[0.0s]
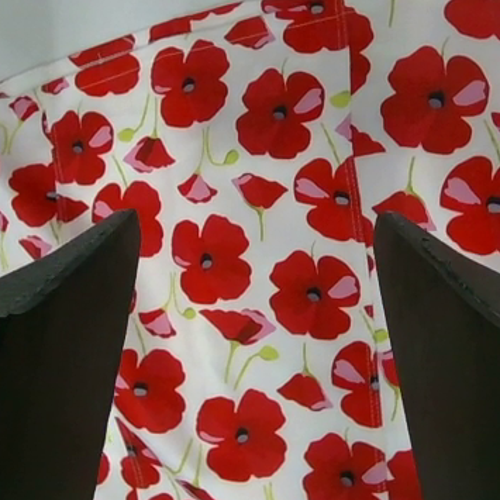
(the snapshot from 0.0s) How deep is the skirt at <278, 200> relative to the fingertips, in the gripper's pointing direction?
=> 12.9 cm along the approach axis.
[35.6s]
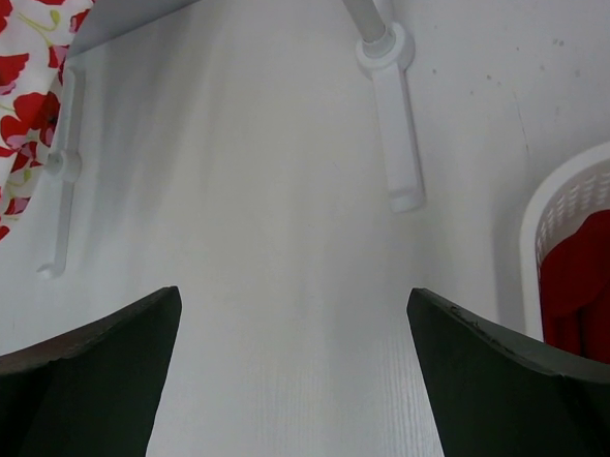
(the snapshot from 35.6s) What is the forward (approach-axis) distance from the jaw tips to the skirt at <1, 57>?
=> Roughly 29.0 cm.
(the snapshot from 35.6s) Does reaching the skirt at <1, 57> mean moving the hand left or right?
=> The skirt at <1, 57>? left.
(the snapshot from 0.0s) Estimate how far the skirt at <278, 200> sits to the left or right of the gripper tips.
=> Approximately 2.6 cm right.
